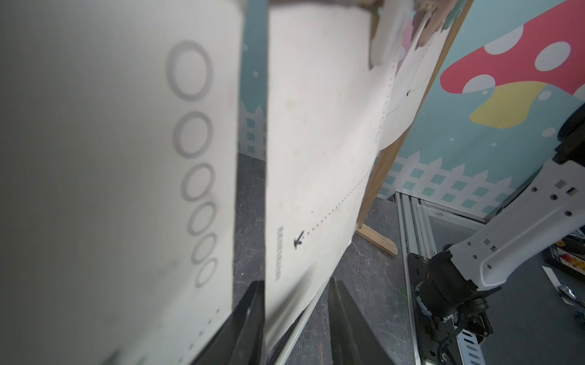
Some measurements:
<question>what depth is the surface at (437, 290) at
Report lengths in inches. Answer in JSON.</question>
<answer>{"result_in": 14.8}</answer>
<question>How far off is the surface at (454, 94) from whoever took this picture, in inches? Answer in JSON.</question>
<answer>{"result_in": 18.6}</answer>
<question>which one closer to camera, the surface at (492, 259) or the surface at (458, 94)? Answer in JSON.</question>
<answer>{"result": "surface at (492, 259)"}</answer>
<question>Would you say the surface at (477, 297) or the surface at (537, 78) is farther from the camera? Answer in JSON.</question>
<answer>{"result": "surface at (537, 78)"}</answer>
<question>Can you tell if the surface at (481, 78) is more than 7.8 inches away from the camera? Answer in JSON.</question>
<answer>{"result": true}</answer>
